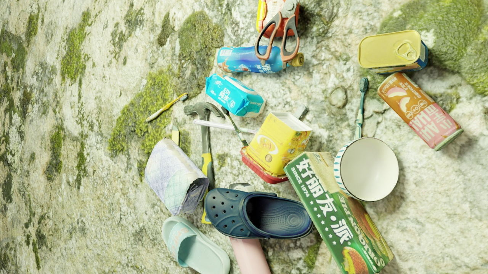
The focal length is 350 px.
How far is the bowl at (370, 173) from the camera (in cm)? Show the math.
Edges: (333, 169), (398, 169)
True size across the line of sight ≈ 12.1 cm
Apparent size = 398 - 333 = 65 px
Distance from the camera = focal length × true size / apparent size = 350 × 12.1 / 65 = 65.2 cm
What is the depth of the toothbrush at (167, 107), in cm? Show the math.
Edges: (145, 120), (187, 94)
True size across the line of sight ≈ 14.8 cm
Apparent size = √((187 - 145)² + (120 - 94)²) = 49 px
Distance from the camera = focal length × true size / apparent size = 350 × 14.8 / 49 = 105.7 cm
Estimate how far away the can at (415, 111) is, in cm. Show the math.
Edges: (386, 77), (451, 141)
True size across the line of sight ≈ 15.9 cm
Apparent size = √((451 - 386)² + (141 - 77)²) = 91 px
Distance from the camera = focal length × true size / apparent size = 350 × 15.9 / 91 = 61.2 cm
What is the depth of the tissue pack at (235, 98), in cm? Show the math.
Edges: (206, 77), (261, 113)
True size across the line of sight ≈ 15.6 cm
Apparent size = √((261 - 206)² + (113 - 77)²) = 66 px
Distance from the camera = focal length × true size / apparent size = 350 × 15.6 / 66 = 82.7 cm
